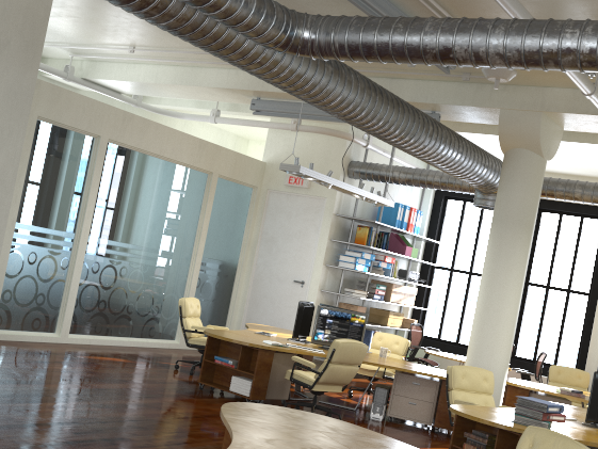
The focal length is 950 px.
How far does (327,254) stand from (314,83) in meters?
7.92

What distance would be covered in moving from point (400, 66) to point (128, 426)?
232 inches

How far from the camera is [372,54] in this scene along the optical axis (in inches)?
286

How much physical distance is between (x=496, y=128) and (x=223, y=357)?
5937 mm

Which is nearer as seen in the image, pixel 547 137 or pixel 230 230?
pixel 547 137

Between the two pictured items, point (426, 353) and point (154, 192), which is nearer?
point (154, 192)

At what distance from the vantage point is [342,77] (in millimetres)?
9295

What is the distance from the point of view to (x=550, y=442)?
19.9 ft

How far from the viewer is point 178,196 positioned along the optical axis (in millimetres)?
15336

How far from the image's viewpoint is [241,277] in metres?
17.2

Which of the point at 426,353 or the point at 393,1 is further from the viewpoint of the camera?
the point at 426,353

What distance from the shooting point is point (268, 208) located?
56.6 ft

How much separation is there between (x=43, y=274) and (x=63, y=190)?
1212 mm

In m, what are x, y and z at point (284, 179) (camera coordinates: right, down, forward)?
(-0.29, -0.81, 17.13)

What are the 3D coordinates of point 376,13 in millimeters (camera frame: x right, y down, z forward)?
(728, -2016, 9143)

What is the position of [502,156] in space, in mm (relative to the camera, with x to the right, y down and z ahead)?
(3649, -1242, 17662)

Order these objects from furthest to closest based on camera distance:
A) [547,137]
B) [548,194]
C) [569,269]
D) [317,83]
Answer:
[569,269] → [548,194] → [547,137] → [317,83]

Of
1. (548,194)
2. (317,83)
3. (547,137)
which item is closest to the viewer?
(317,83)

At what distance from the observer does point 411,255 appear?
1820 centimetres

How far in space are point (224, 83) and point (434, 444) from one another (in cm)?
603

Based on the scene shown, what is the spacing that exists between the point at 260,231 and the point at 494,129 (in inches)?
183

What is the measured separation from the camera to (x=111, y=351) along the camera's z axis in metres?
13.6

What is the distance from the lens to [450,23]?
6.94 meters
